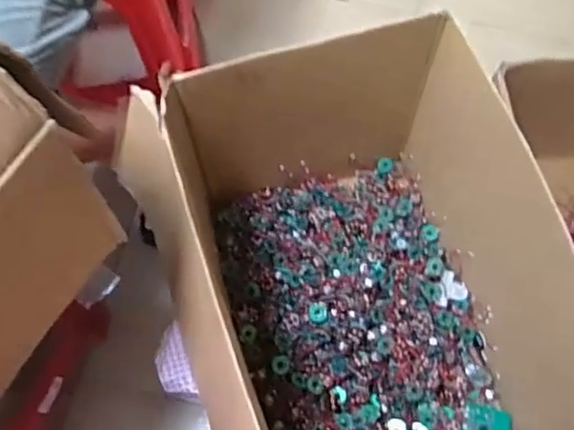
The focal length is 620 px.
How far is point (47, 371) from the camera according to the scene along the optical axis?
3.757ft

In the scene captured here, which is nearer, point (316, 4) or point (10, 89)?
point (10, 89)

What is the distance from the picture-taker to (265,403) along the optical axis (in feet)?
3.37

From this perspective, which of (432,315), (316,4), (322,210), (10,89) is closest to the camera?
(10,89)

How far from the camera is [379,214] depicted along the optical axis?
1.26 metres

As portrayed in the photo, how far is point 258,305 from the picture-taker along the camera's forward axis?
3.694ft

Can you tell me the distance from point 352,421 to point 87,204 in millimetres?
645

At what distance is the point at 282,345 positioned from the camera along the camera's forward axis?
1088 mm

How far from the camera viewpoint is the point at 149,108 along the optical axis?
86.3 cm

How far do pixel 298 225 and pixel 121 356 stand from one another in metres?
0.42

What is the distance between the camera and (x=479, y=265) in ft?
3.55

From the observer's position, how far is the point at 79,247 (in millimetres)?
656

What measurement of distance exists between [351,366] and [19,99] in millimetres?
753

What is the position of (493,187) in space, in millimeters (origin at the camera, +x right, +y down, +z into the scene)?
(331, -42, 972)

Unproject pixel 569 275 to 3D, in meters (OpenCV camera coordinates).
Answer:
(0.378, 0.082, 0.799)

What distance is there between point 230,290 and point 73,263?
0.52 m

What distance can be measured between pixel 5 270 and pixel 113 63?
1001 millimetres

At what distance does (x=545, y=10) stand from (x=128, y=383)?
4.824 ft

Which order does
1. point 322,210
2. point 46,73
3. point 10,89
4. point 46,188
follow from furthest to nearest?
point 322,210
point 46,73
point 46,188
point 10,89

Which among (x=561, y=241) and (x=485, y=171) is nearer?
(x=561, y=241)

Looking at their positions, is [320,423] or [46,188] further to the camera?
[320,423]

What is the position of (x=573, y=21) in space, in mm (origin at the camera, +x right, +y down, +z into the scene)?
(778, -521, 1658)

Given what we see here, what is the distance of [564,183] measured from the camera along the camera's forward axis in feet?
4.33
